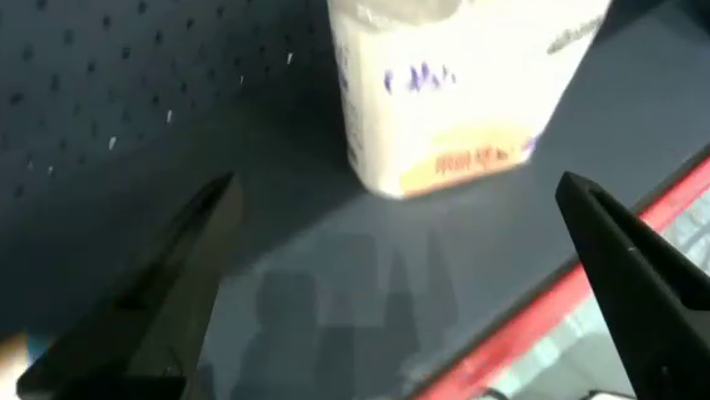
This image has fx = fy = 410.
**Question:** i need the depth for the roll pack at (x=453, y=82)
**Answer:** 23.8 cm

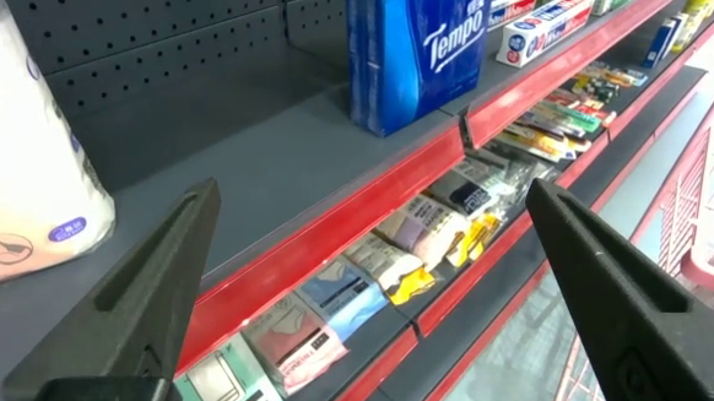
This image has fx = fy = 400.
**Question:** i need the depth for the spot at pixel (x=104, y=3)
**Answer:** 42.9 cm

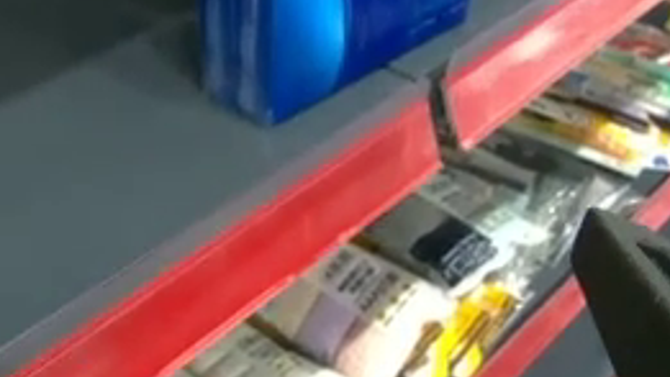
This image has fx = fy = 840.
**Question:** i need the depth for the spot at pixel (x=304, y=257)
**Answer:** 39.4 cm

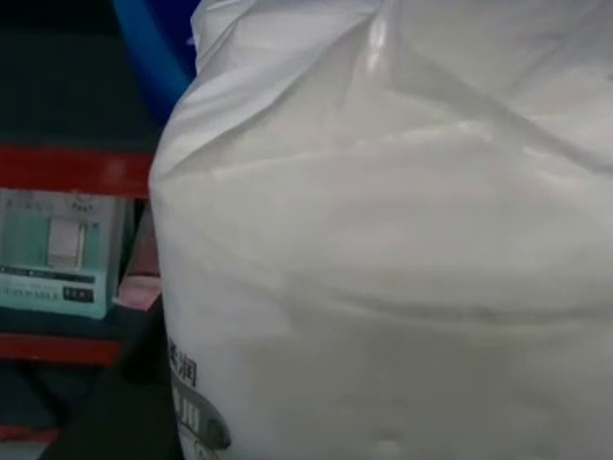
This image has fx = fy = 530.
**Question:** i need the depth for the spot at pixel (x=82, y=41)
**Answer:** 51.1 cm

